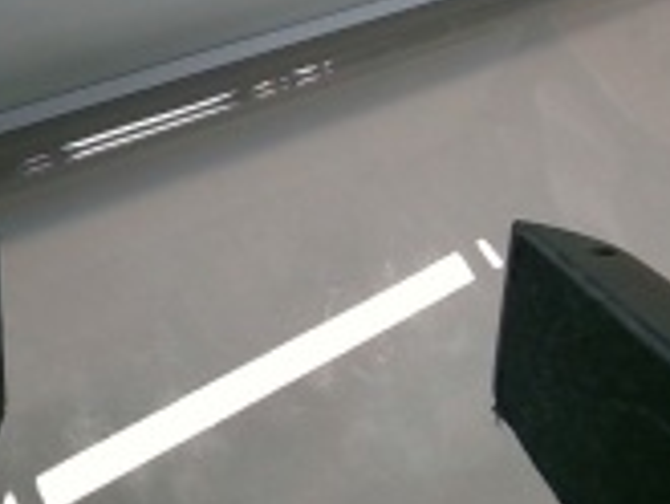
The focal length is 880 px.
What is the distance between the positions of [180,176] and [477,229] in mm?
53

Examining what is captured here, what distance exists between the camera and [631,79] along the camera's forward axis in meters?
0.198

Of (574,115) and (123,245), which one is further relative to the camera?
(574,115)

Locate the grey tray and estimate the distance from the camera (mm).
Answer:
[525, 156], 176 mm

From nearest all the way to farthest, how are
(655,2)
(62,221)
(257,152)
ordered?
(62,221) → (257,152) → (655,2)

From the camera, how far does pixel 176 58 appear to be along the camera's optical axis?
0.525 ft

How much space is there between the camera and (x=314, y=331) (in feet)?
0.463

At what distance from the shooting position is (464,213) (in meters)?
0.164

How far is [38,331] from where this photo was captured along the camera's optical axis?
126mm

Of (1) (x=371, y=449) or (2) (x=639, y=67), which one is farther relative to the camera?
(2) (x=639, y=67)

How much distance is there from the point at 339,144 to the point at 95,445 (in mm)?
73

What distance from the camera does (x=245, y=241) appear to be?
0.481 ft

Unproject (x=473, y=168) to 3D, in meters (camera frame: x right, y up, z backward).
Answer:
(0.025, 0.016, -0.171)

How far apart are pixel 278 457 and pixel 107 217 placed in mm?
47

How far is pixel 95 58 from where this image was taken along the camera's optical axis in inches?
5.70

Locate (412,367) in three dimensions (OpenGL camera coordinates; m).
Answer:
(0.011, -0.018, -0.143)

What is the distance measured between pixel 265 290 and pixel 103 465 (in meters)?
0.039

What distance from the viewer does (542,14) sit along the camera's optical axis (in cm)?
20.2
